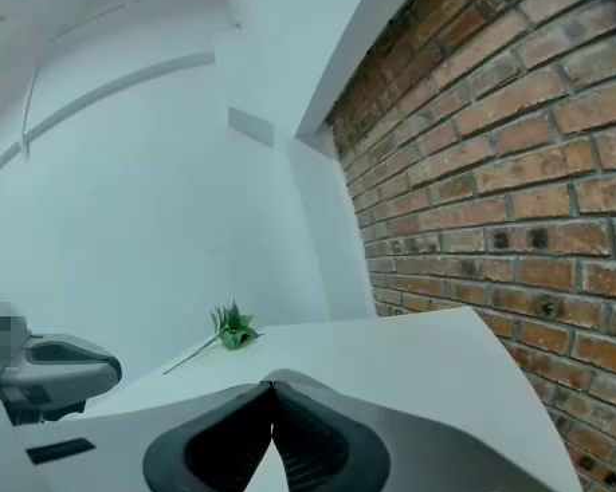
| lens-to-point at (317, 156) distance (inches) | 31.7 |
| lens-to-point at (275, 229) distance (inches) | 34.4 |
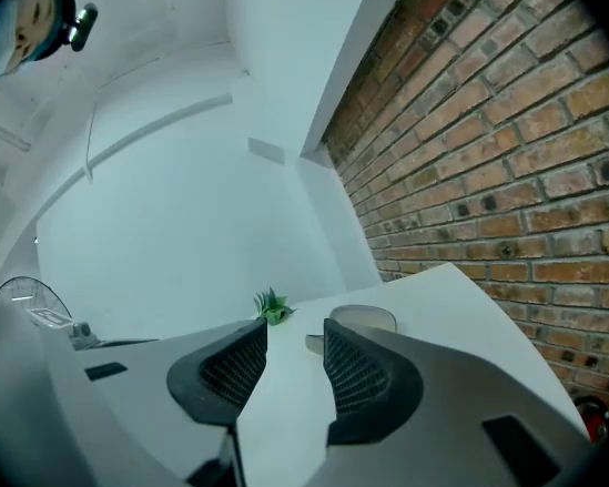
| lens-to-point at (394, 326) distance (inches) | 10.1 |
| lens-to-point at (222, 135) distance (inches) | 34.1 |
